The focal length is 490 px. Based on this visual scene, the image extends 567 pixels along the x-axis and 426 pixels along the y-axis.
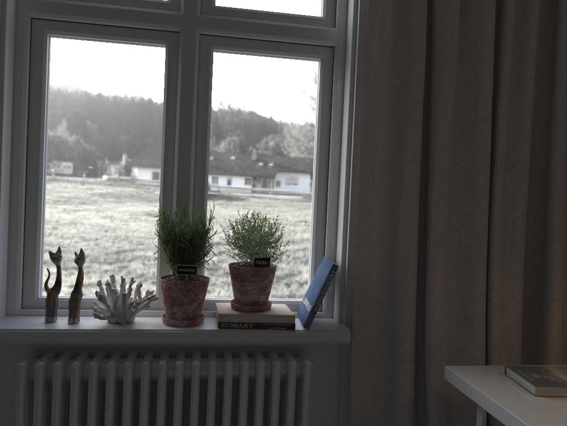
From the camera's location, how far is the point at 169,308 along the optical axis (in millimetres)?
1494

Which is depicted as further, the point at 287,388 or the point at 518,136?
the point at 518,136

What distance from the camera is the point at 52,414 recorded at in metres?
1.36

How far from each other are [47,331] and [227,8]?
1148 millimetres

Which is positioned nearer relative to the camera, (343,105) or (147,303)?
(147,303)

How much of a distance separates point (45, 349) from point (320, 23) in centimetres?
137

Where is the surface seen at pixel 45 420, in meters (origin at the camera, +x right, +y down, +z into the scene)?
(-0.68, 0.60, 1.40)

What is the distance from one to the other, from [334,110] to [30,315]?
1.18m

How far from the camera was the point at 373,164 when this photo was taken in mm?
1522

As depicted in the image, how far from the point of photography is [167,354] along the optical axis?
58.6 inches

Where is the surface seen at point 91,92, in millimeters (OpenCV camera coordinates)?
(-624, -383, 1594)

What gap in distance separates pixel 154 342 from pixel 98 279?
326mm

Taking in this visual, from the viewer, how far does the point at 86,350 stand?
148 cm

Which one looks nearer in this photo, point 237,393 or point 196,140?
point 237,393

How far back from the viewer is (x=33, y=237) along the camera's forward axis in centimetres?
156

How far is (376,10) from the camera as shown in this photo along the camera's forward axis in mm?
1501

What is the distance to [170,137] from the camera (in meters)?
1.61

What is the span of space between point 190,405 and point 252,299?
0.35 meters

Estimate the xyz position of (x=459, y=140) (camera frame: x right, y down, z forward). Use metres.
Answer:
(0.56, -0.23, 1.56)

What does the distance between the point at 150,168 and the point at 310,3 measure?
79 centimetres

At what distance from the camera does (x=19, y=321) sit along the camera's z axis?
4.79 ft
